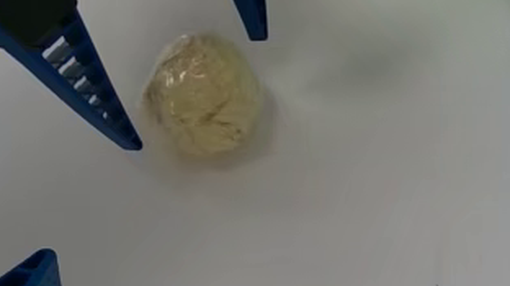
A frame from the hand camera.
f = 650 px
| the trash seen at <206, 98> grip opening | 6 cm |
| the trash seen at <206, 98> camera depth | 34 cm |
